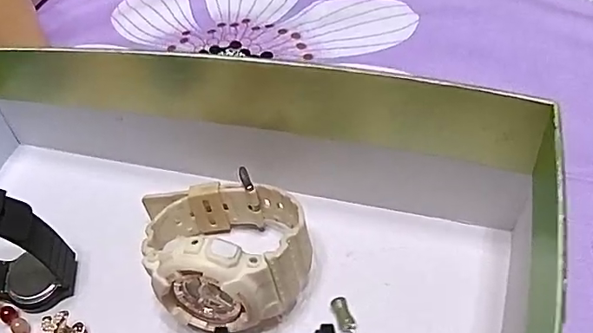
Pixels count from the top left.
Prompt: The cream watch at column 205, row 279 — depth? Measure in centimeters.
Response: roughly 17.9 centimeters

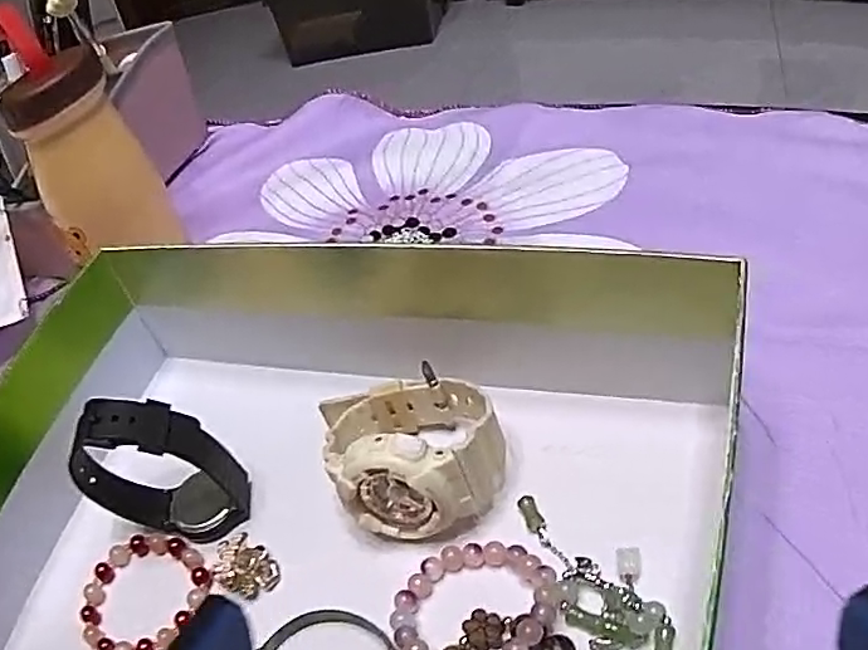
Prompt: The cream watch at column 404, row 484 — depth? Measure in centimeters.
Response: roughly 25.6 centimeters

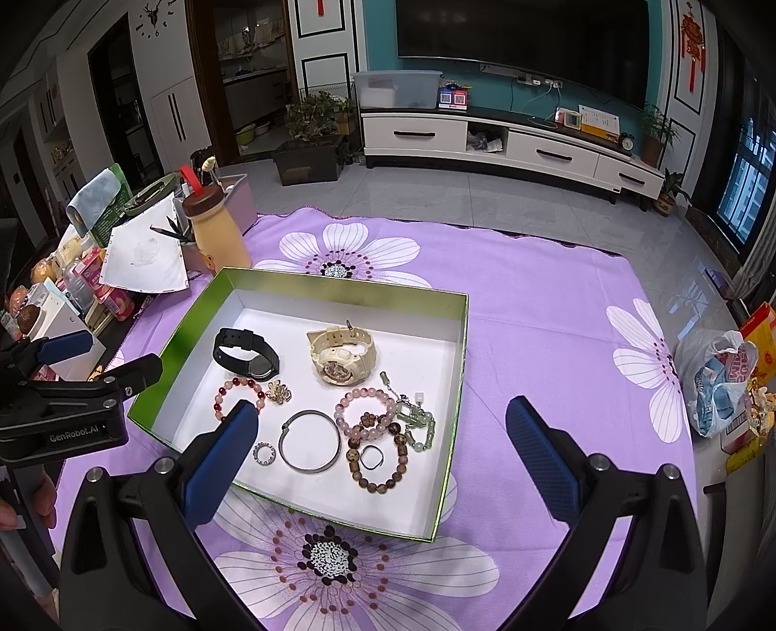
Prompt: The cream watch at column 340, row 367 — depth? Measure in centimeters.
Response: roughly 27.5 centimeters

